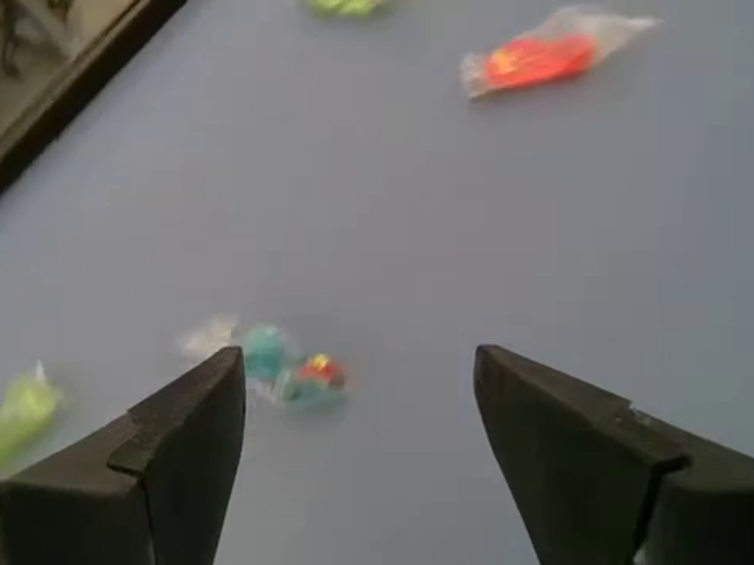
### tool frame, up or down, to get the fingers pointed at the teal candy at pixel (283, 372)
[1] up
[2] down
2

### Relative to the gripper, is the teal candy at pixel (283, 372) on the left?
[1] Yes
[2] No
1

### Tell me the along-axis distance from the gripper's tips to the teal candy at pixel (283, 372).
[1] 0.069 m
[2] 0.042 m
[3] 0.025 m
1

